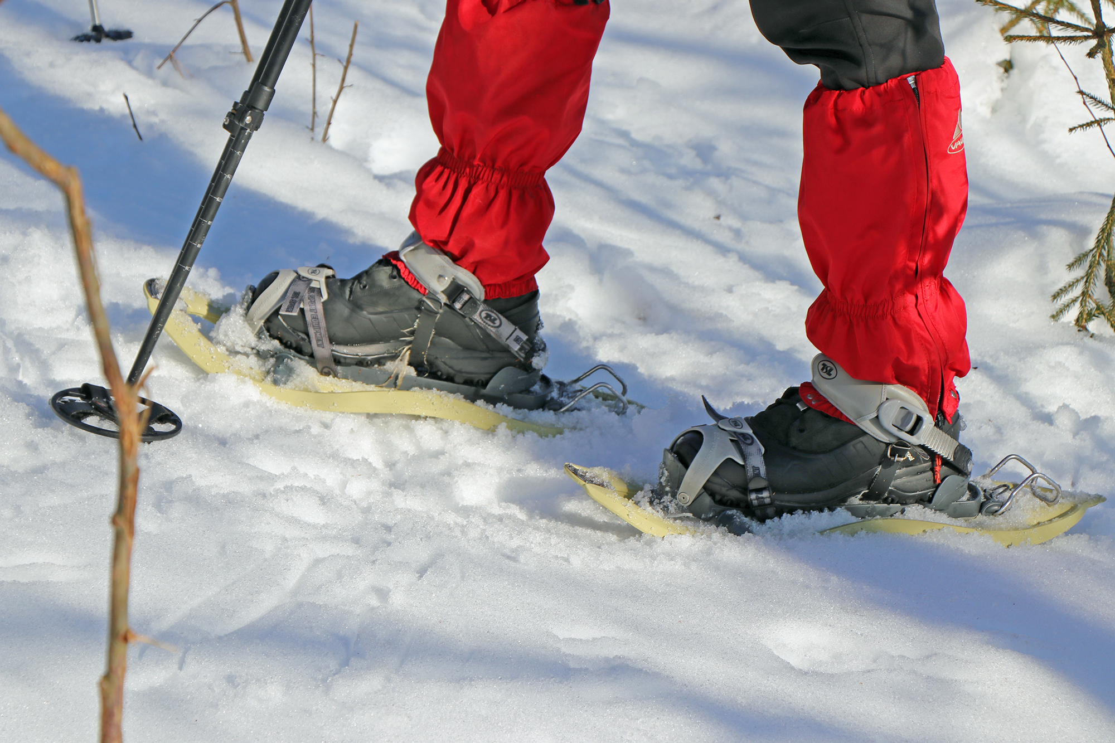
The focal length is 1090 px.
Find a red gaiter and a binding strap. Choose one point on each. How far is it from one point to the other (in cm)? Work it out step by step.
Red gaiter: at (887, 230), depth ≈ 101.9 cm
Binding strap: at (457, 297), depth ≈ 126.3 cm
Gap across the image ≈ 42.9 cm
Depth gap = 126.3 − 101.9 = 24.4 cm
Distance = √(gap across the image² + depth gap²) = √(42.9² + 24.4²) = 49.4 cm
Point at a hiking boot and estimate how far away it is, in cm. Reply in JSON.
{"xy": [816, 461], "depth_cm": 111.8}
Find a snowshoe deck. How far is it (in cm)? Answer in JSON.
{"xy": [663, 527], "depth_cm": 107.5}
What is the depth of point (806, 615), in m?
0.95
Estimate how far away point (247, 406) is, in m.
1.20
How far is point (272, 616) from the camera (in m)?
0.86
